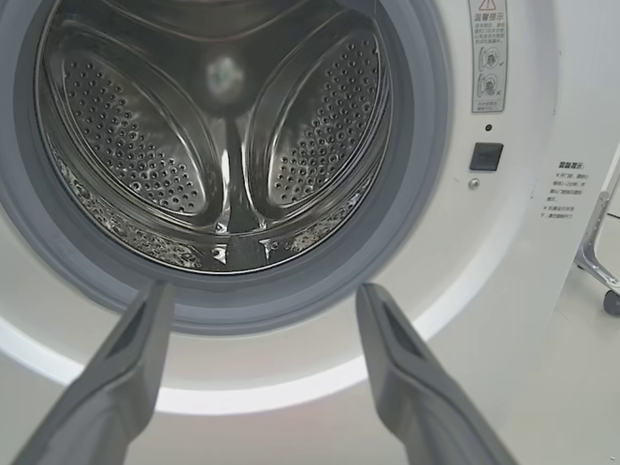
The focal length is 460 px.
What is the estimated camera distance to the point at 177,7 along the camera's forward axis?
35.0 centimetres

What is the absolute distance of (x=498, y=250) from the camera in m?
0.388

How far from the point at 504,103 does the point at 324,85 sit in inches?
5.25

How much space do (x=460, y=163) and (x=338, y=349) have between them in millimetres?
193

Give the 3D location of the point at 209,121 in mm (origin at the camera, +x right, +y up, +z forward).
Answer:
(-86, 94, 388)

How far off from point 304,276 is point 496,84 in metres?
0.206

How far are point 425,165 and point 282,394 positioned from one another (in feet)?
0.835

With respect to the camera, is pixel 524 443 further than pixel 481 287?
Yes

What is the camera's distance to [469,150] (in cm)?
35.9

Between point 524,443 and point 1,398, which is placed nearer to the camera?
point 1,398

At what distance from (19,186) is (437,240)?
33.0cm

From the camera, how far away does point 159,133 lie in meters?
0.388

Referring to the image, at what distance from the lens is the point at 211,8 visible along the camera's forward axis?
13.82 inches

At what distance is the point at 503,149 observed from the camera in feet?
1.167

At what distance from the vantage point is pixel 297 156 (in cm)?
38.9

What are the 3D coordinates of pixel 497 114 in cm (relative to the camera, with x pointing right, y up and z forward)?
(13.6, 8.5, 34.8)

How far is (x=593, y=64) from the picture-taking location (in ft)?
1.076

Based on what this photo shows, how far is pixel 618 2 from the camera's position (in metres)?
0.312

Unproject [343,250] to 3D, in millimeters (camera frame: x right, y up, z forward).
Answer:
(28, -16, 387)

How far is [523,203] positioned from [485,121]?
7.3cm

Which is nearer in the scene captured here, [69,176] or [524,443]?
[69,176]
